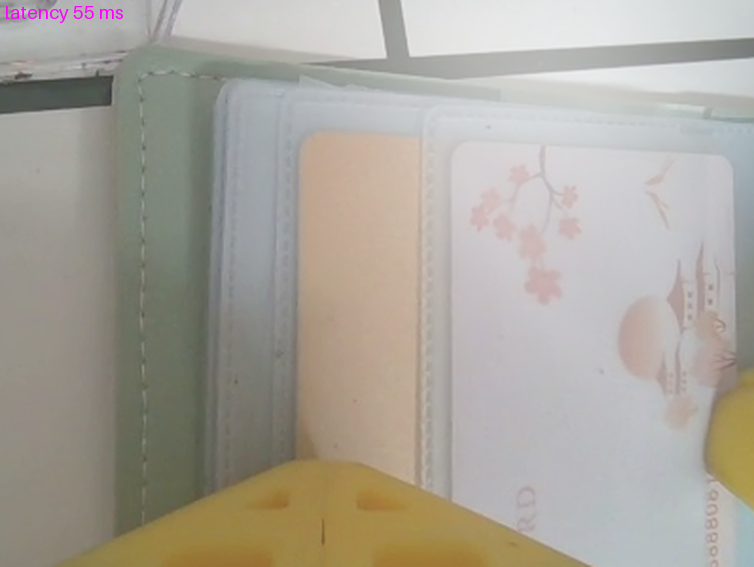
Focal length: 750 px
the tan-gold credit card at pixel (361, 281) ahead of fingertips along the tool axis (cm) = 1.6
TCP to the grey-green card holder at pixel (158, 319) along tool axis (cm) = 1.2
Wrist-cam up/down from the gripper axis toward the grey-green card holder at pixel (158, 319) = up
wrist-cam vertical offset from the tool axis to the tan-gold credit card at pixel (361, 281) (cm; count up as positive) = +2.3
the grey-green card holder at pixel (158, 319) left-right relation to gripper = left
